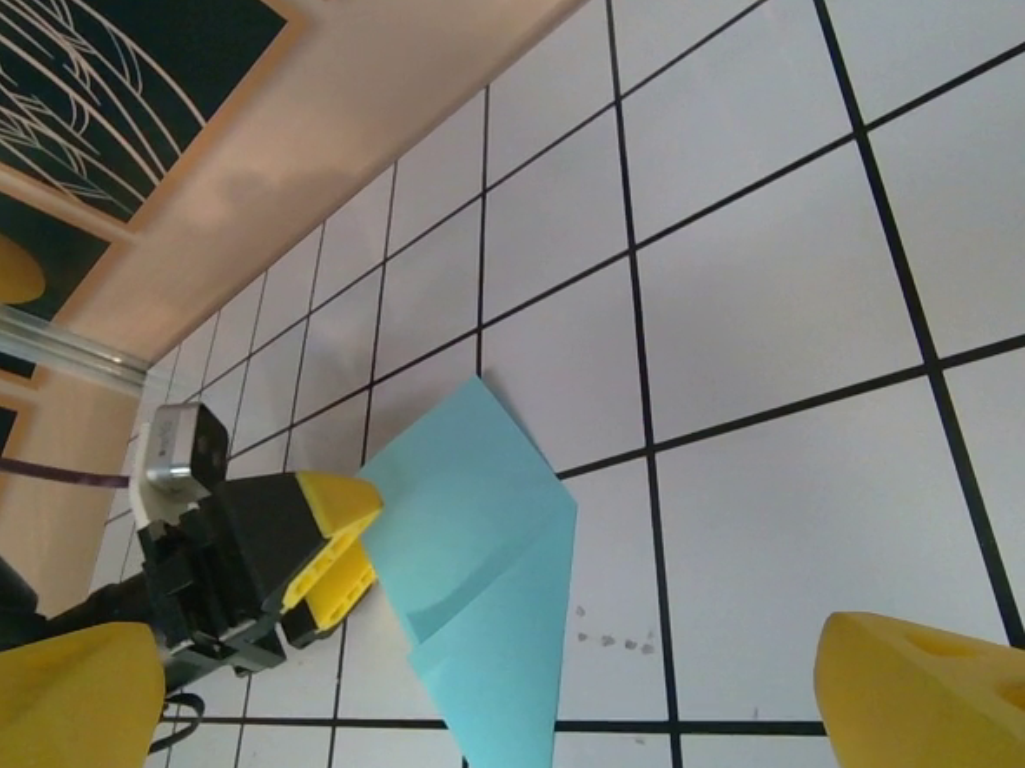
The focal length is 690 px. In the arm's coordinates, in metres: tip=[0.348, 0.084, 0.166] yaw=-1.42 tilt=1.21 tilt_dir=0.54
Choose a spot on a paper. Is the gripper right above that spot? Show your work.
Paper: at (471, 541)
Spot straight below the gripper: (887, 746)
Gap right in the picture ≈ -0.146 m
Gap up in the picture ≈ 0.099 m
Picture right, in the arm's axes = (cos(yaw), sin(yaw)) = (cos(-1.42), sin(-1.42)) = (0.150, -0.989)
Picture up, in the arm's axes = (-sin(yaw), cos(yaw)) = (0.989, 0.150)
Move = gap right × picture right + gap up × picture up = -0.146 × (0.150, -0.989) + 0.099 × (0.989, 0.150) = (0.076, 0.159) m
Goal = tip + move = (0.348, 0.084) + (0.076, 0.159) = (0.424, 0.243) m
Length of the move = √(0.076² + 0.159²) = 0.176 m
Lined up (within 0.02 m)? 0.176 ≥ 0.02, so no
